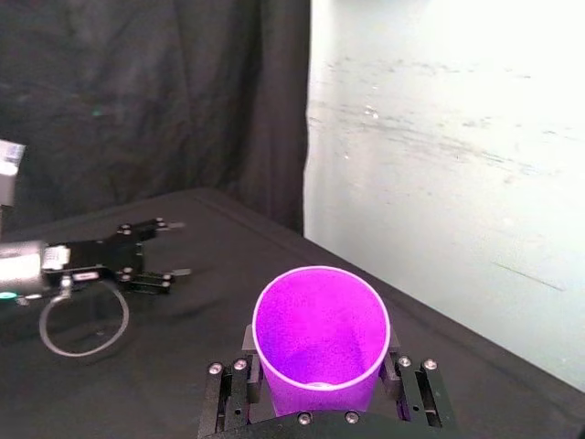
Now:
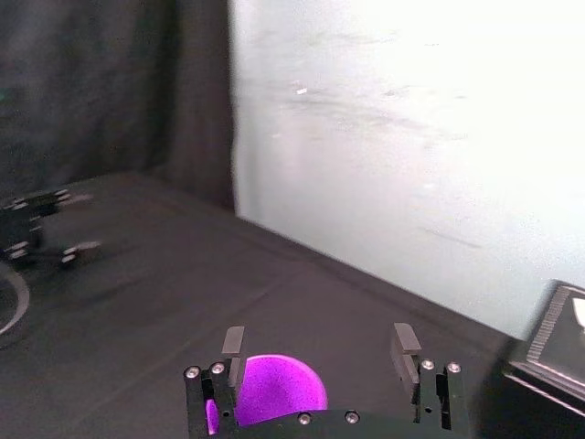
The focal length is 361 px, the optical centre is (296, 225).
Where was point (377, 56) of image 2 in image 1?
[458, 86]
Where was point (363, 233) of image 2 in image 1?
[431, 262]
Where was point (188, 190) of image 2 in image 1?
[258, 206]
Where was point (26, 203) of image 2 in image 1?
[131, 230]
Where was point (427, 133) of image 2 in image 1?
[509, 166]
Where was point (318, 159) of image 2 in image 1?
[388, 184]
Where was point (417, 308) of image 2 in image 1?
[494, 358]
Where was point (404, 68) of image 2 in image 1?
[488, 99]
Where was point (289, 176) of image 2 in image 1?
[357, 198]
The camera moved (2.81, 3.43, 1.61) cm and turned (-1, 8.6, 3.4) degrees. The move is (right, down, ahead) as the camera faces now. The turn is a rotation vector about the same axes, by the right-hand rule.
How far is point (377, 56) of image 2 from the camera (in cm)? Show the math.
In image 1: (458, 86)
Lens distortion: small
Without the rotation = (458, 86) rotated by (1, -8.6, -3.4) degrees = (389, 79)
Shift in y = 79 − 56 = 23 px
Pixels from centre = 79 − 225 = -146 px
Depth = (focal length × move down − pixels from centre × move ahead) / shift = (361 × 3.43 − (-146) × 1.61) / 23 = (1238.23 − (-235.06)) / 23 = 1473.29 / 23 = 64.1 cm
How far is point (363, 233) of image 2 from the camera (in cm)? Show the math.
In image 1: (431, 262)
Lens distortion: small
Without the rotation = (431, 262) rotated by (1, -8.6, -3.4) degrees = (374, 248)
Shift in y = 248 − 233 = 15 px
Pixels from centre = 248 − 225 = 23 px
Depth = (focal length × move down − pixels from centre × move ahead) / shift = (361 × 3.43 − 23 × 1.61) / 15 = (1238.23 − 37.03) / 15 = 1201.2 / 15 = 80.1 cm
